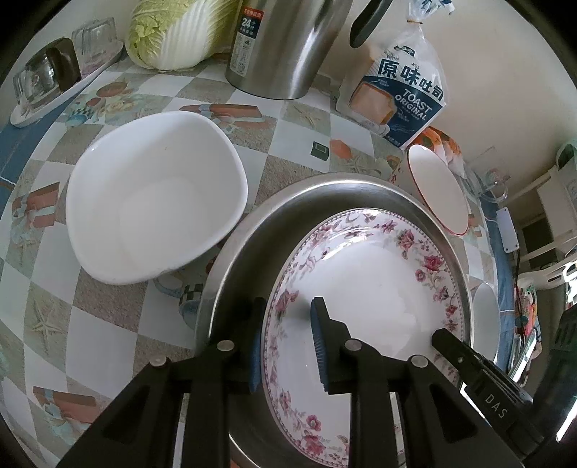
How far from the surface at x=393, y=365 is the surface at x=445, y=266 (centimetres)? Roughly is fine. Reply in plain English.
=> Measured point to point, the surface at x=445, y=266 and the surface at x=393, y=365 are 14 cm apart.
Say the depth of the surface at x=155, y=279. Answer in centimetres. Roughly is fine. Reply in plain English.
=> The camera is separated from the surface at x=155, y=279 by 14 cm.
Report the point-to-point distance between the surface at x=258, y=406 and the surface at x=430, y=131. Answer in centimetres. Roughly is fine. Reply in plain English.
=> Taking depth into account, the surface at x=258, y=406 and the surface at x=430, y=131 are 43 cm apart.
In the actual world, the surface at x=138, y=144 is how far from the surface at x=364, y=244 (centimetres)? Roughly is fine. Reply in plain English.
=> Going straight from the surface at x=138, y=144 to the surface at x=364, y=244 covers 18 cm.
